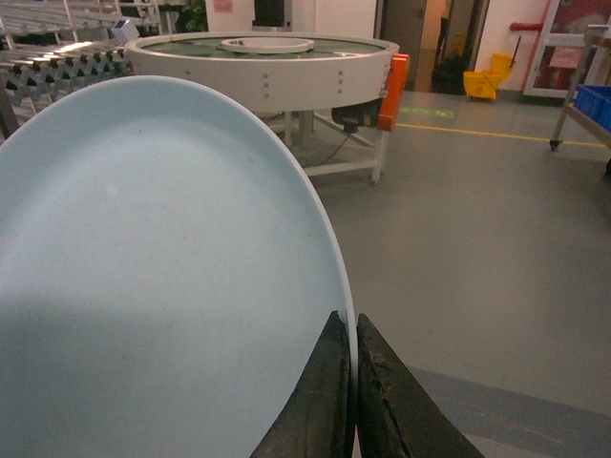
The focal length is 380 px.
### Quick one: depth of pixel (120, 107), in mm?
The camera is 137 mm from pixel (120, 107).

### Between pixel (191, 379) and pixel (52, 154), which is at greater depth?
I'd go with pixel (52, 154).

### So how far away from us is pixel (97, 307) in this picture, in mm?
I'd say 138 mm.

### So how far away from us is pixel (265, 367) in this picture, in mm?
Its depth is about 114 mm.

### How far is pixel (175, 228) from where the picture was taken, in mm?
Approximately 134 mm.

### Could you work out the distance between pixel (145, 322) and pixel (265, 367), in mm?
roughly 47 mm

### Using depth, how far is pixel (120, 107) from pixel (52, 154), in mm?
Straight line: 36 mm.

